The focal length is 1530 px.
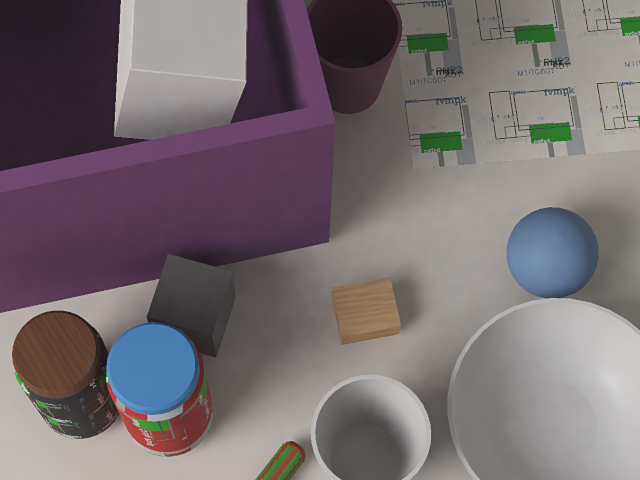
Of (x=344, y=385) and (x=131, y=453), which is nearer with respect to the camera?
(x=344, y=385)

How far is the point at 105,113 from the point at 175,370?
28.5 centimetres

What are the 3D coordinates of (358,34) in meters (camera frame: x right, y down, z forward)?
(0.029, -0.157, 1.167)

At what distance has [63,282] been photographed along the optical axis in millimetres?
1096

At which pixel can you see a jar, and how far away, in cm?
(160,388), 96.7 cm

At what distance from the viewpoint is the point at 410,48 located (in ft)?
3.948

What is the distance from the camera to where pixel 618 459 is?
108.4cm

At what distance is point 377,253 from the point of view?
1.146 meters

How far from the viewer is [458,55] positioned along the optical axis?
3.943ft

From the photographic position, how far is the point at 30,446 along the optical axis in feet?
3.586

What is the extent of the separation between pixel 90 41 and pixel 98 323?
23.0 cm

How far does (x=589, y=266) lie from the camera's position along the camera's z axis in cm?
109.0

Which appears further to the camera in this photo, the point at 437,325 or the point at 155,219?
the point at 437,325

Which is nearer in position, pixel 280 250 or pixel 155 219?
pixel 155 219

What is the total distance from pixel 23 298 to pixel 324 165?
0.851 feet

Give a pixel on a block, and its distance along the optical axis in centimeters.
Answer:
[365,310], 110.8 centimeters

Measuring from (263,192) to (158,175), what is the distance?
0.306ft

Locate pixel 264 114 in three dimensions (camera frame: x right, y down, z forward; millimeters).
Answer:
(-43, -97, 1180)

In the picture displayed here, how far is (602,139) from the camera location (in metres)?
1.179
